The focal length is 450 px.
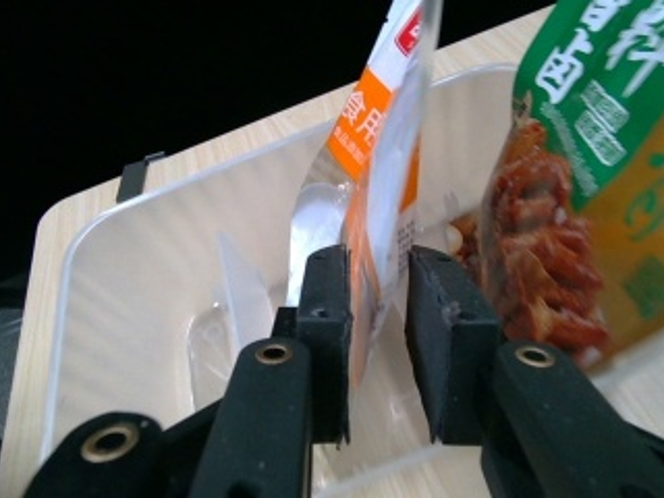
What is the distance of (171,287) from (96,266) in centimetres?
5.0

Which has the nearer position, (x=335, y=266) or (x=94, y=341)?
(x=335, y=266)

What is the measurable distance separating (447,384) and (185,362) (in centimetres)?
22.0

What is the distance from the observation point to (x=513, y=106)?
8.25 inches

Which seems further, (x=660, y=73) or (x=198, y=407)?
(x=198, y=407)

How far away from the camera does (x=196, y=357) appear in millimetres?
266

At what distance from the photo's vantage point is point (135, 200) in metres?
0.219

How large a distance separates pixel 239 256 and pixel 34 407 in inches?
6.22

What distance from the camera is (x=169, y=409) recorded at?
236mm

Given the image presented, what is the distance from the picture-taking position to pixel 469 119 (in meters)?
0.237

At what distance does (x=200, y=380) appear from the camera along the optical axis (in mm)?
257

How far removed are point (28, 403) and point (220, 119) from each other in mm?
726

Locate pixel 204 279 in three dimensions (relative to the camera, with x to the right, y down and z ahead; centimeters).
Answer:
(-7.5, 1.8, 26.6)

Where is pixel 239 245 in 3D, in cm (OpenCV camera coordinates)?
(-5.2, -0.2, 25.5)

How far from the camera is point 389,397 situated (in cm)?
22.8

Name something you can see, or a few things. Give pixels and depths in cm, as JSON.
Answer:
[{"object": "orange-and-white pouch", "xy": [382, 198], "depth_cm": 9.6}, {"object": "green-and-yellow snack bag", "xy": [623, 156], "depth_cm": 13.4}]

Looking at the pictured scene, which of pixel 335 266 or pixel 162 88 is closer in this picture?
pixel 335 266

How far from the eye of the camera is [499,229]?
19.8 cm
